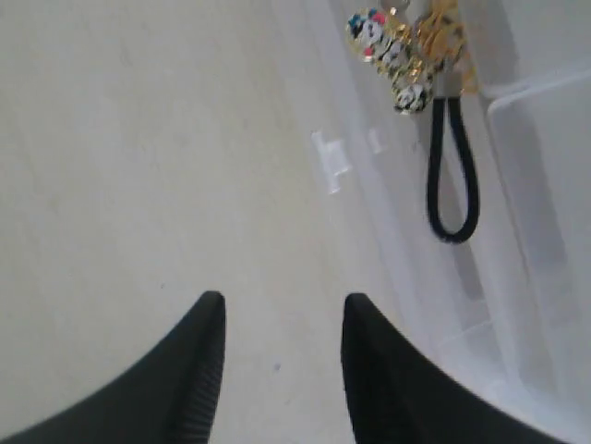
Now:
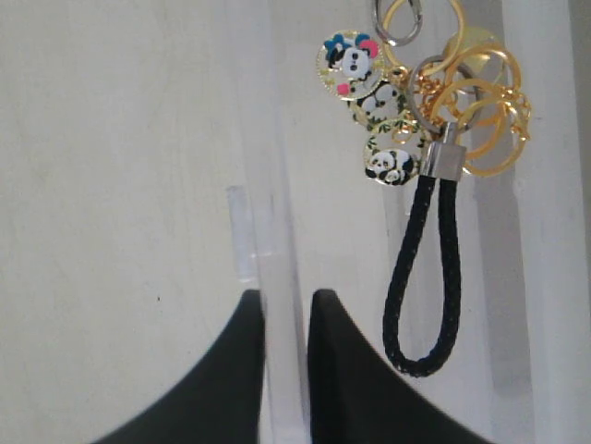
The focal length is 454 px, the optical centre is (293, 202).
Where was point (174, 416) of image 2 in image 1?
on the gripper
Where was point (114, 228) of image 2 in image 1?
[126, 238]
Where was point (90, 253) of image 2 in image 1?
[111, 261]
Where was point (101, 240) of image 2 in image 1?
[117, 249]
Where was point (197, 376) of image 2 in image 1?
on the gripper
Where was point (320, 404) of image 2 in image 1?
on the gripper
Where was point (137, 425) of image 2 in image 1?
on the gripper
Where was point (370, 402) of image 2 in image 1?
on the gripper
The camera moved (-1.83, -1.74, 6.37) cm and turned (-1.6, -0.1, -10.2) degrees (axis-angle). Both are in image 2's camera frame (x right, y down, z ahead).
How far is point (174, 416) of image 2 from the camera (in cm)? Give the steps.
In image 1: it moves with the camera, so can't triangulate
Depth ≈ 6.4 cm
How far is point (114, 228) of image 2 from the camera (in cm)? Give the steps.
In image 1: (126, 238)
Lens distortion: small
With the camera's turn undone = (126, 238) rotated by (1.6, 0.1, 10.2) degrees = (124, 195)
Parallax in y = 195 − 228 = -33 px
Pixels from centre = 195 − 202 = -7 px
Depth = (focal length × move down − pixels from centre × move ahead) / parallax = (454 × (-1.74) − (-7) × 6.37) / (-33) = (-789.96 − (-44.59)) / (-33) = -745.37 / (-33) = 22.6 cm
